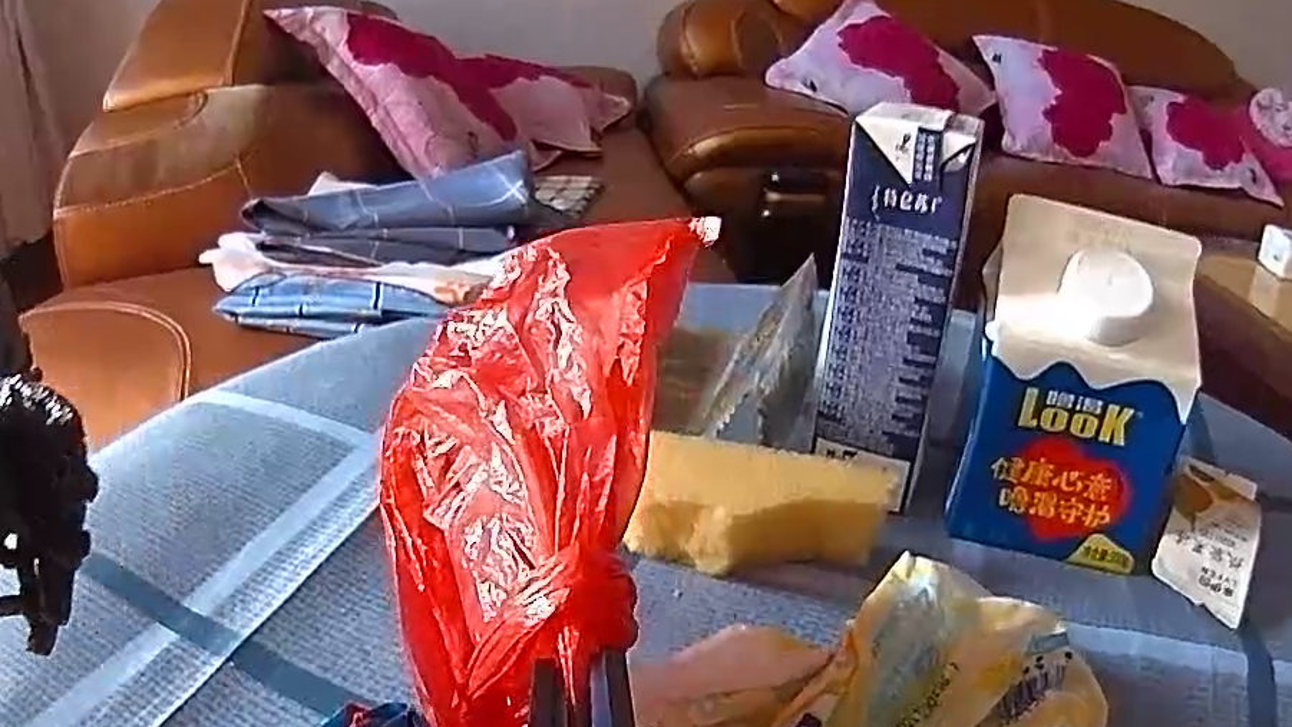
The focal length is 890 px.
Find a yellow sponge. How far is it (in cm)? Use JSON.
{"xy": [713, 504], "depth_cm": 25.1}
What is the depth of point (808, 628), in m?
0.242
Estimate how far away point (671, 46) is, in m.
2.249
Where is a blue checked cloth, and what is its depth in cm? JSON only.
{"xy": [466, 212], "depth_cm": 104.4}
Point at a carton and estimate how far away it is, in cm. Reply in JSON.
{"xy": [1087, 374], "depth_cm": 23.2}
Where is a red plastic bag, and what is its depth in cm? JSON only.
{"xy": [514, 439], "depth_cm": 14.5}
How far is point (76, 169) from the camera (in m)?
1.139
